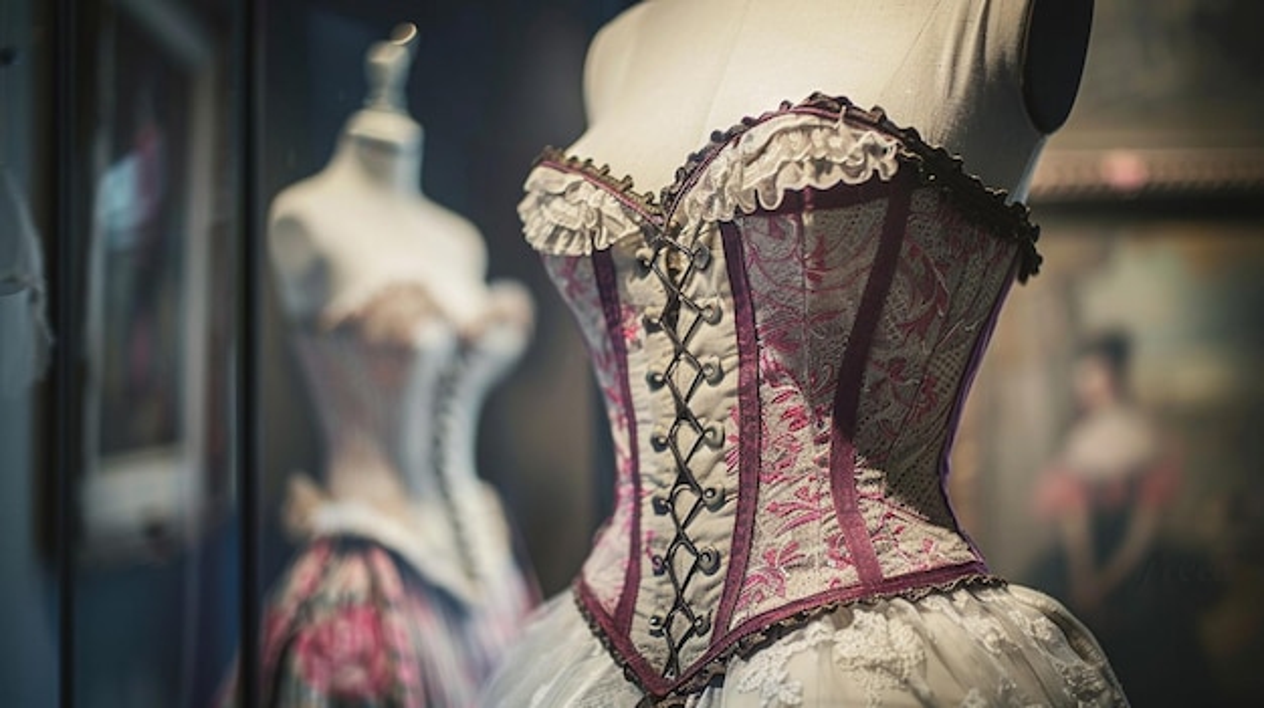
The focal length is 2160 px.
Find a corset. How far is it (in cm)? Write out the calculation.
Location: (774, 374)
Edges: (701, 684), (838, 99)
Size in the image = sqrt((838 - 701)^2 + (684 - 99)^2) = 601 px
Real size: about 40.3 cm
Depth = focal length * real size / size in the image = 2160 * 40.3 / 601 = 144.8 cm
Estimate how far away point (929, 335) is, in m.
1.45
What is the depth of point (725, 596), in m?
1.44
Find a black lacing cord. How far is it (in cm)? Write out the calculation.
Location: (675, 438)
Edges: (671, 232), (679, 672)
Size in the image = sqrt((679 - 671)^2 + (672 - 232)^2) = 440 px
Real size: about 30.3 cm
Depth = focal length * real size / size in the image = 2160 * 30.3 / 440 = 148.7 cm
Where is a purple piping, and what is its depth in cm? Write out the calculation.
Location: (855, 384)
Edges: (863, 585), (903, 170)
Size in the image = sqrt((903 - 863)^2 + (585 - 170)^2) = 417 px
Real size: about 27.7 cm
Depth = focal length * real size / size in the image = 2160 * 27.7 / 417 = 143.5 cm
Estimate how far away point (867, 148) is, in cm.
140.2
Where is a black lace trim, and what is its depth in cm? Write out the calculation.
Location: (851, 113)
Edges: (544, 150), (1028, 210)
Size in the image = sqrt((1028 - 544)^2 + (210 - 150)^2) = 488 px
Real size: about 32.4 cm
Depth = focal length * real size / size in the image = 2160 * 32.4 / 488 = 143.4 cm
